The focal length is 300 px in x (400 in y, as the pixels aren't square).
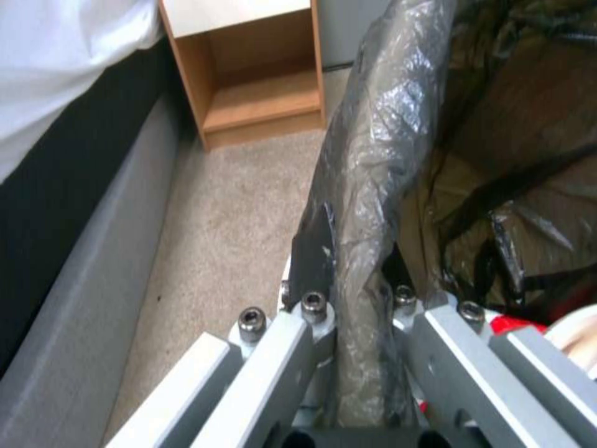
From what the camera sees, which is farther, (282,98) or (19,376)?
(282,98)

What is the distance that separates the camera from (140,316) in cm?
66.0

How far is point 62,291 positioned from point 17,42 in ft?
0.89

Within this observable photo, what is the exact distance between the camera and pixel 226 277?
0.68 metres

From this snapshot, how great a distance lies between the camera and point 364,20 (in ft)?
3.46

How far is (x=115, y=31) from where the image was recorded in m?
0.60

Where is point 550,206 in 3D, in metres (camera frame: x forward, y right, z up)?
(0.197, 0.166, 0.010)

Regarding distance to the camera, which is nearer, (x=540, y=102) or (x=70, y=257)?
(x=540, y=102)

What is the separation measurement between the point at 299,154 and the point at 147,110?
405 millimetres

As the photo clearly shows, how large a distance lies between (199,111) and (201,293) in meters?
0.45

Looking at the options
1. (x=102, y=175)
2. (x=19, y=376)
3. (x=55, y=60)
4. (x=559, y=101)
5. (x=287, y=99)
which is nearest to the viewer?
(x=559, y=101)

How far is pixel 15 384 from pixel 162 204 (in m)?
0.46

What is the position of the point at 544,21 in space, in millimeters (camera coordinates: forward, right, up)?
(156, 128, 79)

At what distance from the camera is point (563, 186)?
7.46 inches

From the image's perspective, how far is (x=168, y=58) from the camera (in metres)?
0.85

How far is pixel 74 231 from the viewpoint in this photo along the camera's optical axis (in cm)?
50.9

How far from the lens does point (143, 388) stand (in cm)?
57.1
